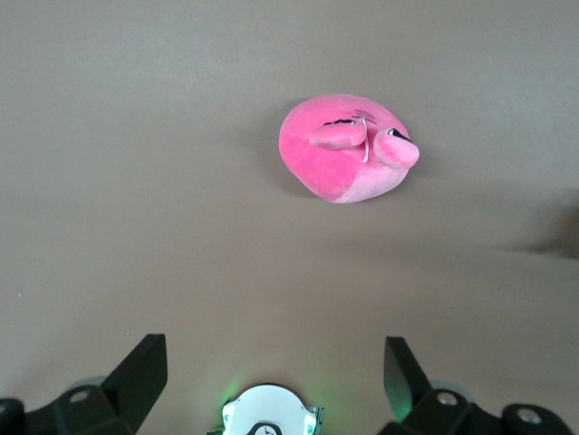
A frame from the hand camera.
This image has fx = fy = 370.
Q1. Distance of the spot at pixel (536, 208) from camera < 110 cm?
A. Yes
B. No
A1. A

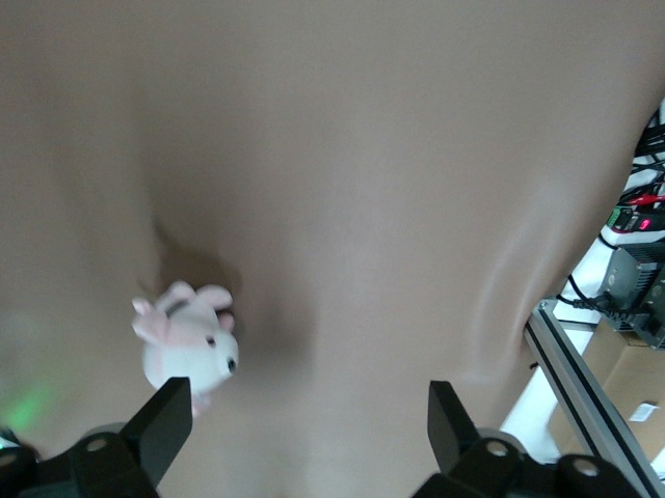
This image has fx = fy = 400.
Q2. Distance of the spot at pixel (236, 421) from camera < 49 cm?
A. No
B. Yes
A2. A

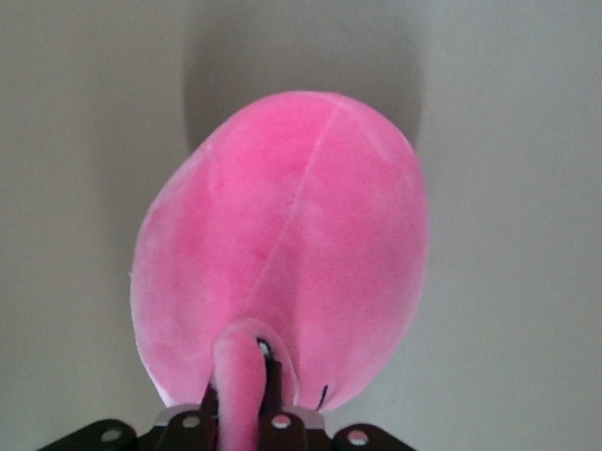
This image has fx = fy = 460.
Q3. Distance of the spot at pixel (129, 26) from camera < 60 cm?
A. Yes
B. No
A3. A

